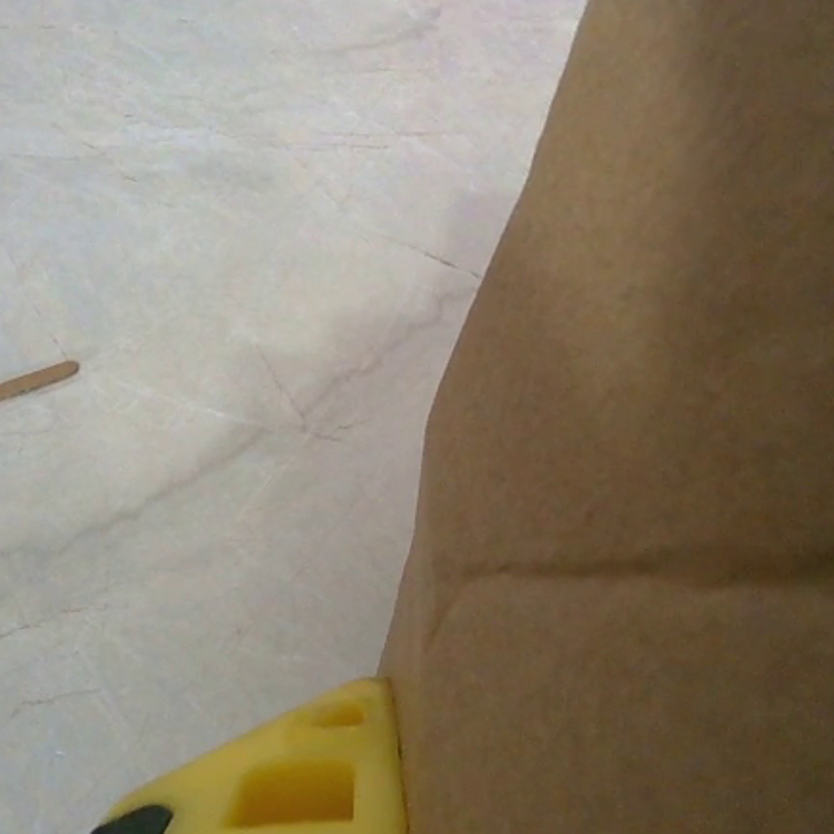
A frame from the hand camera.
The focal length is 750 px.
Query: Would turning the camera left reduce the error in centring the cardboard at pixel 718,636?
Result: No.
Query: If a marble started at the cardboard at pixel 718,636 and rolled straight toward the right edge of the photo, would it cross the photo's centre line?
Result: No.
